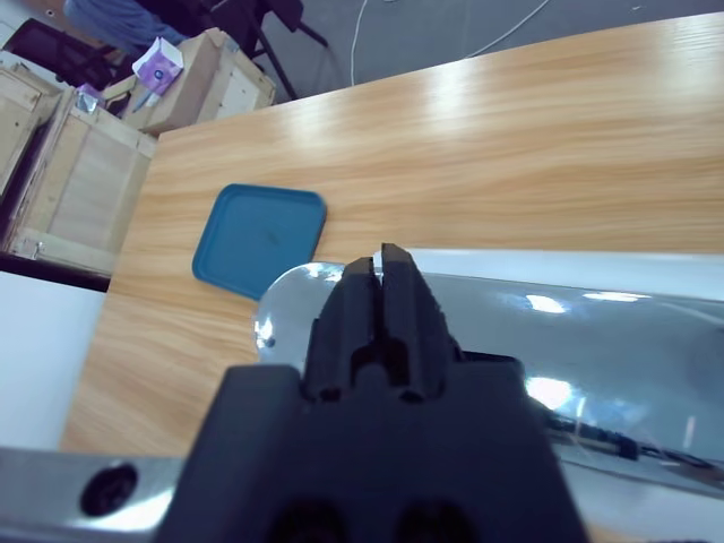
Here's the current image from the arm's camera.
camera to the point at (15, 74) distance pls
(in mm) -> Somewhere near 735 mm.
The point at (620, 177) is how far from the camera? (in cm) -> It's 30.5 cm away.
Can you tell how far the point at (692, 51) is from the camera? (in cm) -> Roughly 29.8 cm from the viewpoint.
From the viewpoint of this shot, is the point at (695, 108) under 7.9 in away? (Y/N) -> N
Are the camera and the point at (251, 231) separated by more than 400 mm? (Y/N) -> Y
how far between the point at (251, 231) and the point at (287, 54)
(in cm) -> ~194.9 cm
